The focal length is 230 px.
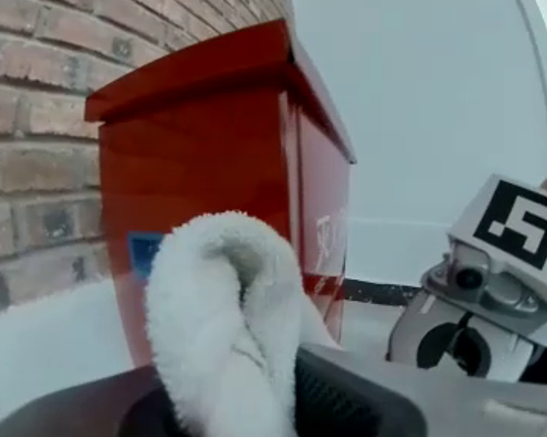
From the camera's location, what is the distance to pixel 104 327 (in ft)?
0.778

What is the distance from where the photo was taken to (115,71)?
25.0 centimetres

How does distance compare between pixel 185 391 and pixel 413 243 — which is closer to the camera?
pixel 185 391

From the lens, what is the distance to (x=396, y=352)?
0.132 m

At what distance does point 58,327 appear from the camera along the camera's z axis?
0.610 feet

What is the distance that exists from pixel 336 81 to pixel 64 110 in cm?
96.3

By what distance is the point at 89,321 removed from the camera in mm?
222

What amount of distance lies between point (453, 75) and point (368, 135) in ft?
1.381

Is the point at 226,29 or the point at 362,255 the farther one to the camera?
the point at 362,255

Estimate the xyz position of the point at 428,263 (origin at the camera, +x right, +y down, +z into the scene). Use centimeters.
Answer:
(61.0, 17.1, 80.6)

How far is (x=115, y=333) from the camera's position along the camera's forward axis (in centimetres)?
24.9

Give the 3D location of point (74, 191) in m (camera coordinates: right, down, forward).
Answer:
(-0.233, -0.034, 0.218)

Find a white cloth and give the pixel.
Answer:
(222, 341)

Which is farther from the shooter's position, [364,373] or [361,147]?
[361,147]

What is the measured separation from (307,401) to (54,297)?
28.7 cm

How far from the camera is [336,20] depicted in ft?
2.757

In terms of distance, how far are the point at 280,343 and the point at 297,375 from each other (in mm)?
19

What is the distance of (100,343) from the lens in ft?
0.740
